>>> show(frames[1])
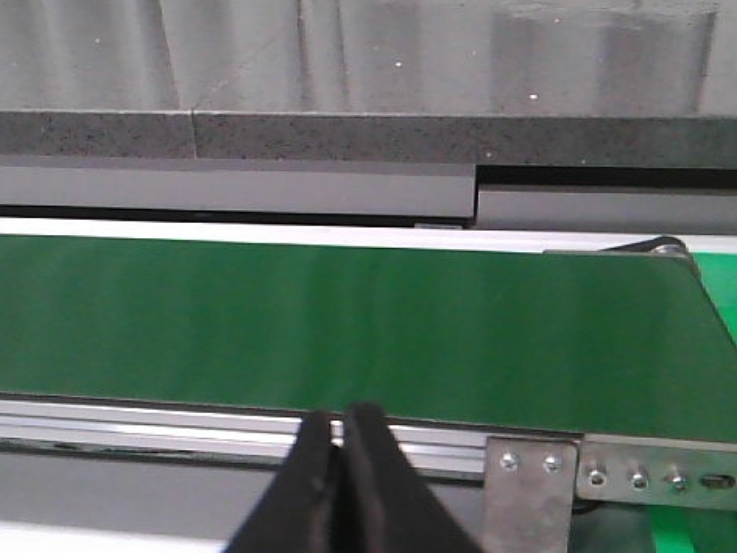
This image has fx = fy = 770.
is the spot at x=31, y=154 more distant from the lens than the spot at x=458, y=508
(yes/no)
Yes
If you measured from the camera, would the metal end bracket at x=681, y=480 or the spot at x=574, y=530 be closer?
The metal end bracket at x=681, y=480
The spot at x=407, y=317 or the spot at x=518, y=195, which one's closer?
The spot at x=407, y=317
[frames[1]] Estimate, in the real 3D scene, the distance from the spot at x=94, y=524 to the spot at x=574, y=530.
21.4 cm
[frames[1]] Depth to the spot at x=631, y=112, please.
55.7 cm
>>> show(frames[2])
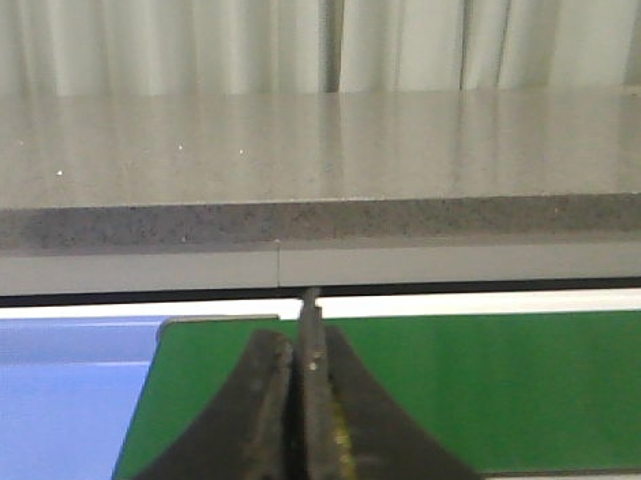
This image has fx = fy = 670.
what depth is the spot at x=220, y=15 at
108.3 cm
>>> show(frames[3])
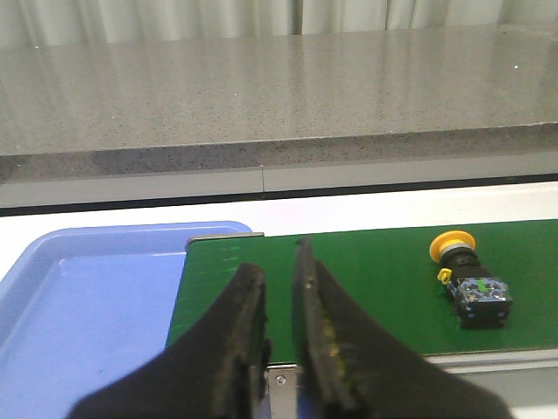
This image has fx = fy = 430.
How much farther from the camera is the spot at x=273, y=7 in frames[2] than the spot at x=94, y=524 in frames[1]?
73.1 cm
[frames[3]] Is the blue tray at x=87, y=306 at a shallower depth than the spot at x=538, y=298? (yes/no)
No
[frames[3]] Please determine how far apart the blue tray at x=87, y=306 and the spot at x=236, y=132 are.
28.6 cm
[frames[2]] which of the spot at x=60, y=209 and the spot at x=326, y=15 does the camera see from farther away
The spot at x=326, y=15
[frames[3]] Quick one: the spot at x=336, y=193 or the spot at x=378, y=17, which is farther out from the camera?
The spot at x=378, y=17
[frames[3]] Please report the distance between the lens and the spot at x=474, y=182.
61.9 cm
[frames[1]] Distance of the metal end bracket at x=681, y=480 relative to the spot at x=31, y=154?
53.1 cm
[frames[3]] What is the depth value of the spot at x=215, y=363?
6.8 cm
